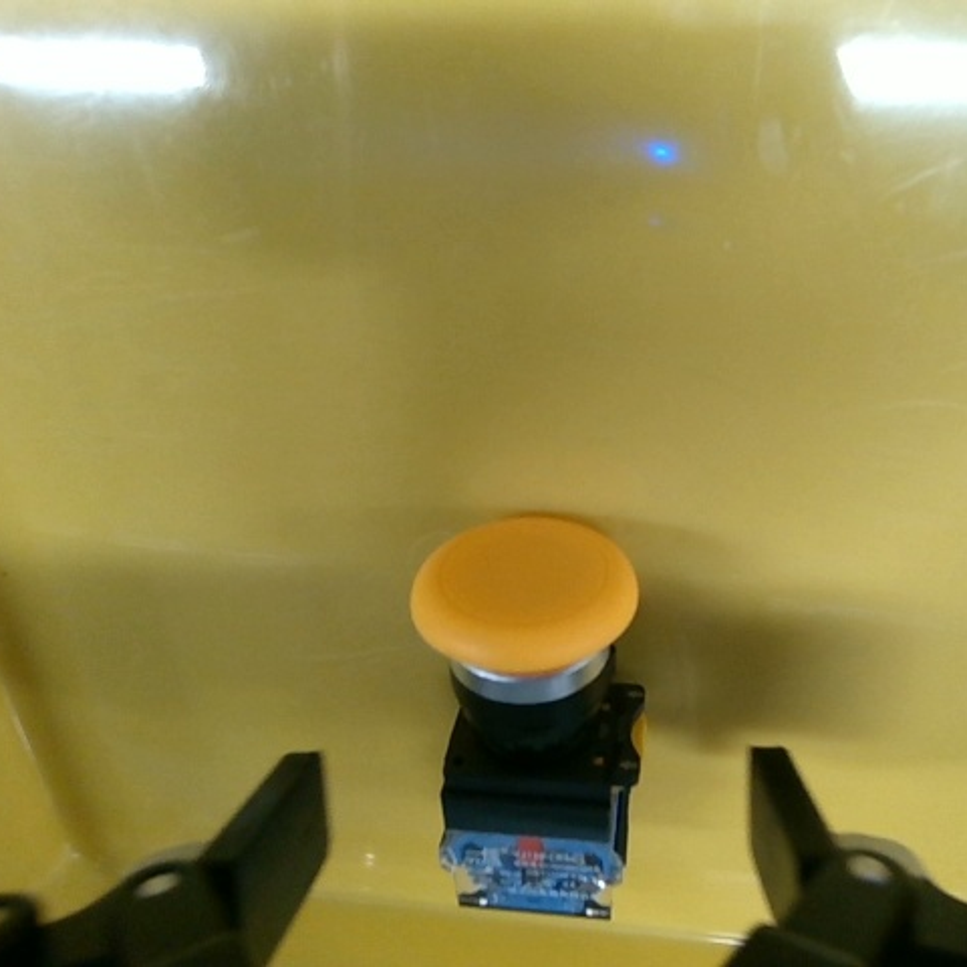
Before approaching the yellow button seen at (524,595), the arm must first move 0 mm left and 45 mm up.
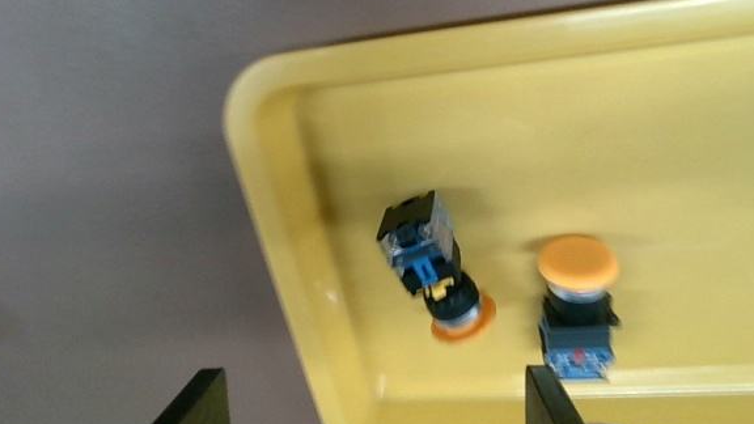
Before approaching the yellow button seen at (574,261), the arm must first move 95 mm right and 13 mm up.
